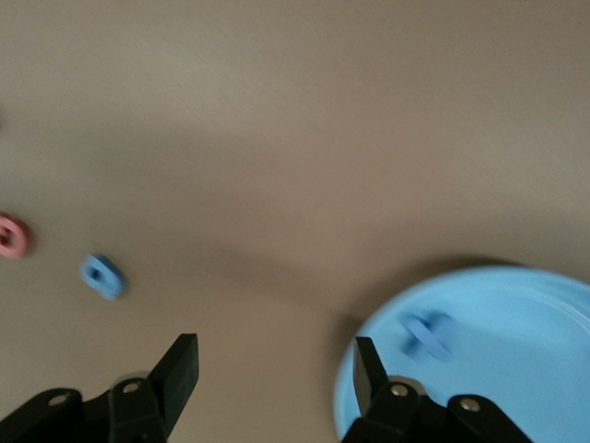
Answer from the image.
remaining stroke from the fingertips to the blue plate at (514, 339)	6.5 cm
